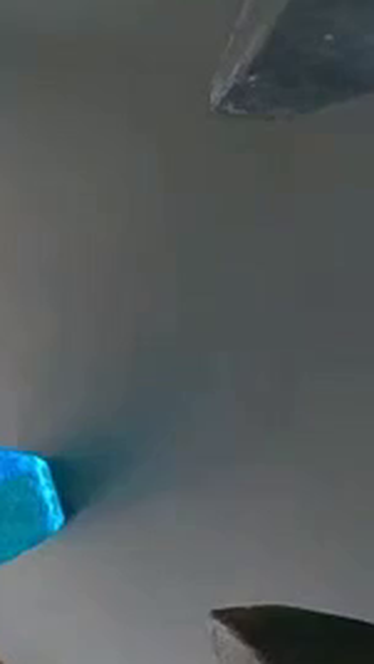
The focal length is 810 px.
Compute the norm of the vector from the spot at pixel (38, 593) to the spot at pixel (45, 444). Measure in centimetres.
around 9.4 cm

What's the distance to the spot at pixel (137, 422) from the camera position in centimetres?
around 41.9 cm

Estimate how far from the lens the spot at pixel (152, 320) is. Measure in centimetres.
around 41.1 cm

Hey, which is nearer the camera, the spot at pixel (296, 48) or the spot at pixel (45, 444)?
the spot at pixel (296, 48)

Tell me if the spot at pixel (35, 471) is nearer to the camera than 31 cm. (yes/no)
no

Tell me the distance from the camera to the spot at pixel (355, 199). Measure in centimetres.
around 34.4 cm

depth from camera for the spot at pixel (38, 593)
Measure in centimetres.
around 47.2 cm

